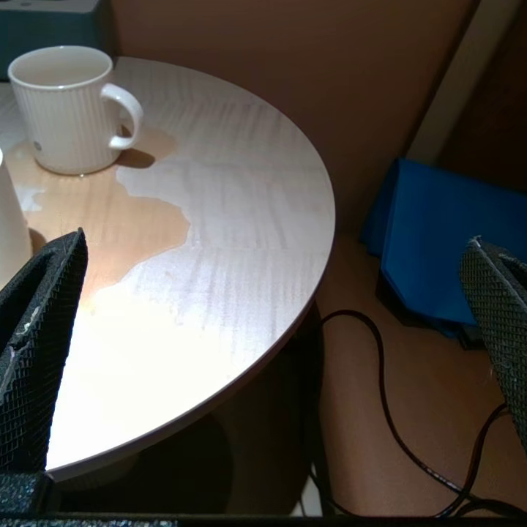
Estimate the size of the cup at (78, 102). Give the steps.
True size: about 12.8 cm
Edge pixels: (61, 46), (99, 169)
Size in the image = sqrt((99 - 61)^2 + (169 - 46)^2) = 129 px
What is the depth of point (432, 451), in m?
0.571
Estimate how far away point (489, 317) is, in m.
0.104
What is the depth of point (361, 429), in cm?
59.0
